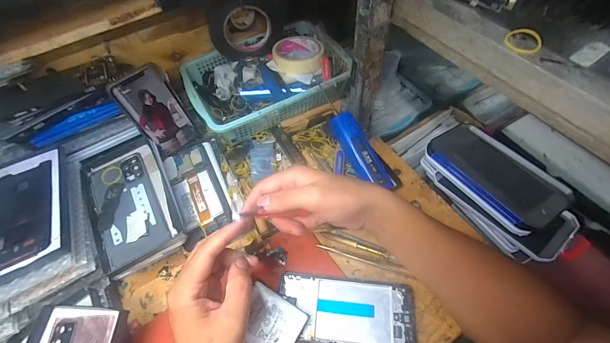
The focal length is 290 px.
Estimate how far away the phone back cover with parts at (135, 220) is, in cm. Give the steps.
Edges: (110, 164), (144, 258)
Actual size across the line of sight ≈ 13.5 cm
Size in pixels = √((144 - 110)² + (258 - 164)²) = 100 px
Distance from the camera = focal length · actual size / size in pixels = 290 · 13.5 / 100 = 39.1 cm
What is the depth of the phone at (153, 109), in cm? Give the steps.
Edges: (131, 72), (175, 153)
Actual size across the line of sight ≈ 14.5 cm
Size in pixels = √((175 - 131)² + (153 - 72)²) = 92 px
Distance from the camera = focal length · actual size / size in pixels = 290 · 14.5 / 92 = 45.7 cm
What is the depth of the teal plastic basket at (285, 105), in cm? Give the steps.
Edges: (195, 110), (343, 48)
Actual size across the line of sight ≈ 29.3 cm
Size in pixels = √((343 - 195)² + (110 - 48)²) = 160 px
Distance from the camera = focal length · actual size / size in pixels = 290 · 29.3 / 160 = 53.1 cm
